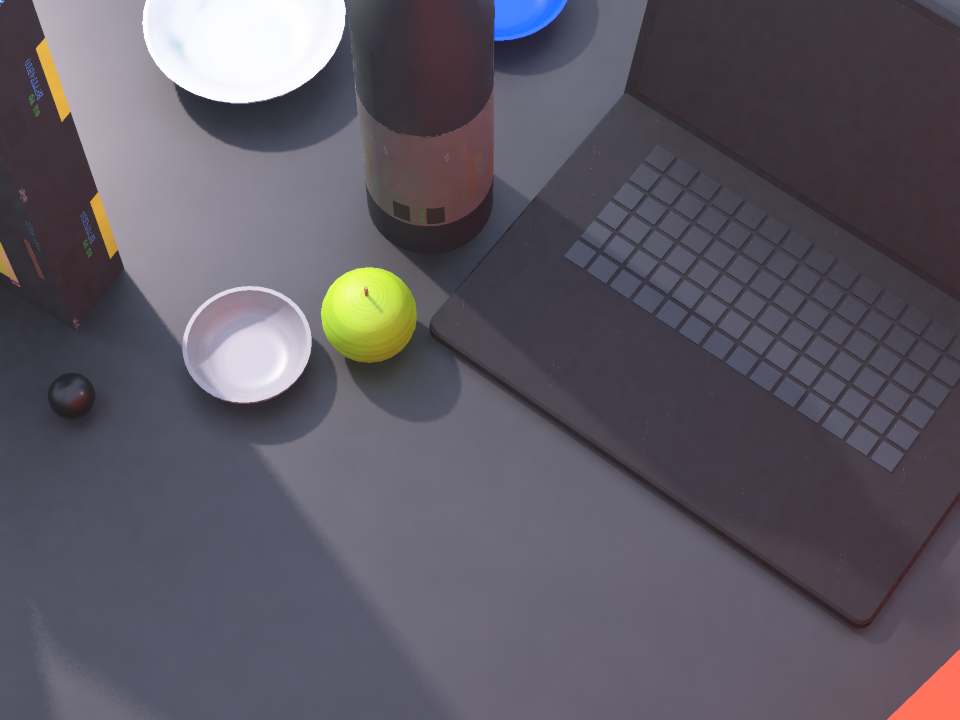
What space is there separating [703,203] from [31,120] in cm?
47.3

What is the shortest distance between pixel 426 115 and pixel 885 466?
1.236 feet

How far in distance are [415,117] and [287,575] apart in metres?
0.305

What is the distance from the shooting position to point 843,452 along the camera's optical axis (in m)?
1.325

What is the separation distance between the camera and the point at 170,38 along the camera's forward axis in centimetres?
146.0

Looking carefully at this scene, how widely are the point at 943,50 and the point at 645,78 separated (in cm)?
24.9

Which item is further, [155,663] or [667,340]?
[667,340]

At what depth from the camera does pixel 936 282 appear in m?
1.373

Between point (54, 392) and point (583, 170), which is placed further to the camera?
point (583, 170)

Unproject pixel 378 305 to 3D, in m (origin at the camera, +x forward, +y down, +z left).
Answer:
(1.320, -0.035, 0.066)

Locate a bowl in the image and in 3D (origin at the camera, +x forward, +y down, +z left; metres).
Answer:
(242, 44), at (1.470, -0.228, 0.172)

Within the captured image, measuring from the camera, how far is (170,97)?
145.6 centimetres

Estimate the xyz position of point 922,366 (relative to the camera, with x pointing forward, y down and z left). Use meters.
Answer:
(1.350, 0.004, -0.294)

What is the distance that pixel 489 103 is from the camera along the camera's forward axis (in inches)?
50.32

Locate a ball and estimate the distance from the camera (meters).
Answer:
(71, 396), 1.324 meters

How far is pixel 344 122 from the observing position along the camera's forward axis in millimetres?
1446

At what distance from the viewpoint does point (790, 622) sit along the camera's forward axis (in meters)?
1.288

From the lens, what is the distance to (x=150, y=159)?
4.704 feet
